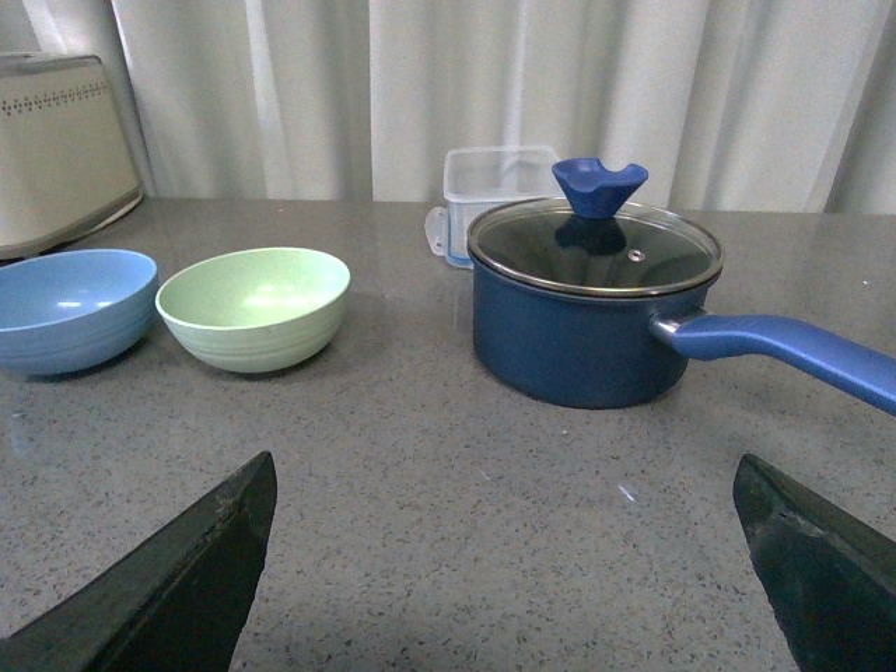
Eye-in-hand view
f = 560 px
Q1. If this photo were cropped to just its left half, would most of the long blue handle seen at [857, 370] survive the crop?
A1. no

Q2. If the hand sits mid-frame, which side of it, right or left, has less room to spare because of the long blue handle?
A2. right

Q3. If the left and right halves of the photo were swapped, would the green bowl seen at [249, 311] end up in the left half?
A3. no

